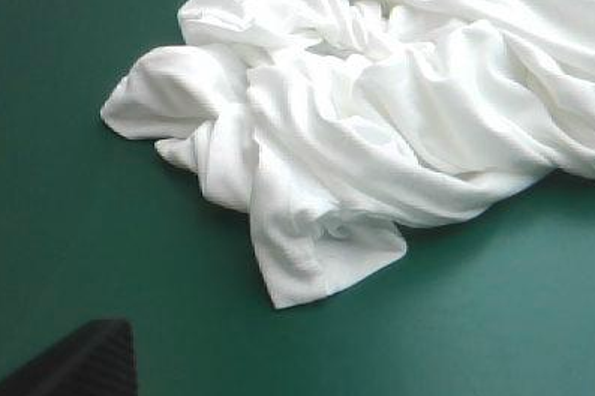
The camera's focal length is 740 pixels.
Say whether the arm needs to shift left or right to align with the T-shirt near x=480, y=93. Right, no doubt.
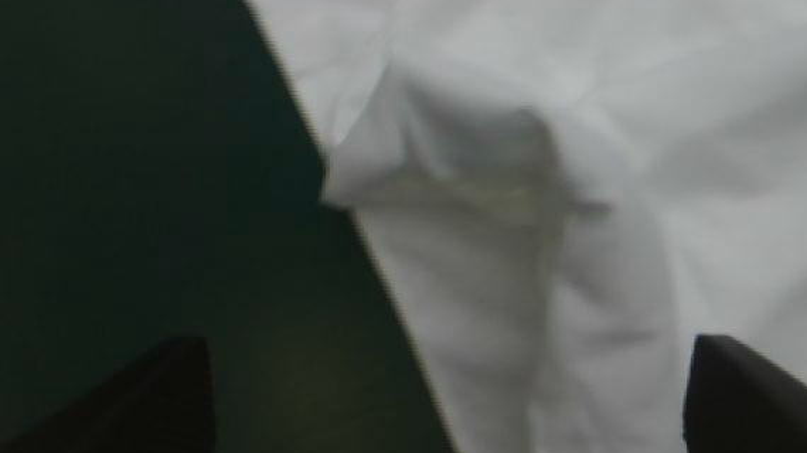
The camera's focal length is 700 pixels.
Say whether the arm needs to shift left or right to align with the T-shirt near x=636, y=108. Right, no doubt.
